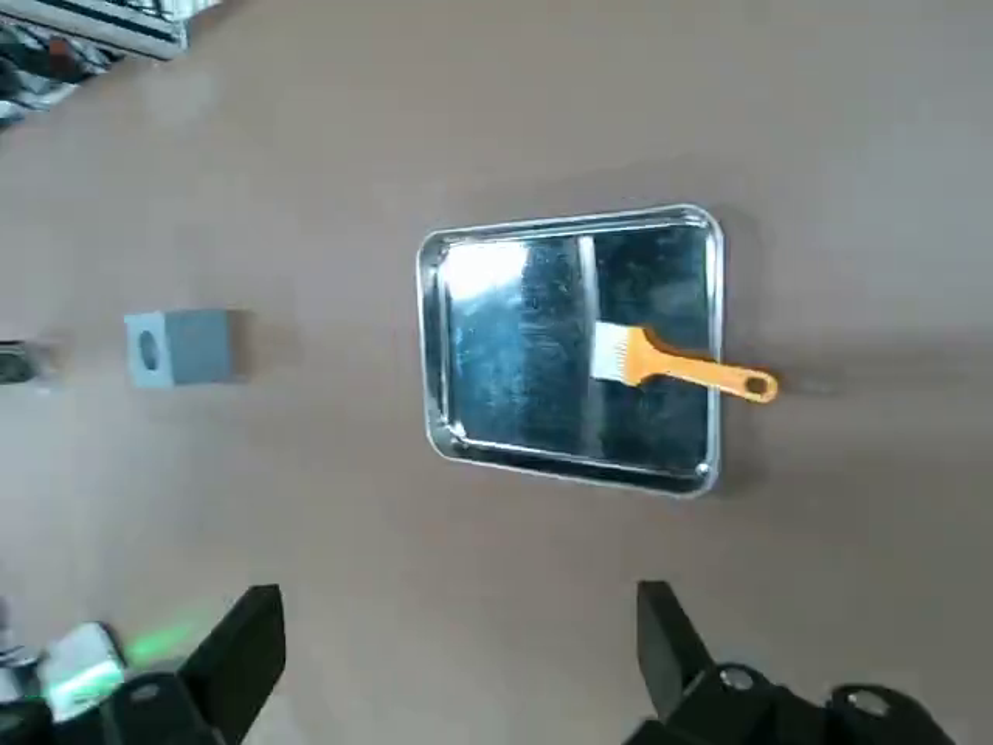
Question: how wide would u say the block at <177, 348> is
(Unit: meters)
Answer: It measures about 0.086 m.

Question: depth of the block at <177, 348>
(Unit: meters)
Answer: Close to 0.703 m.

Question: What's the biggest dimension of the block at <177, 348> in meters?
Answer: Estimated 0.127 m.

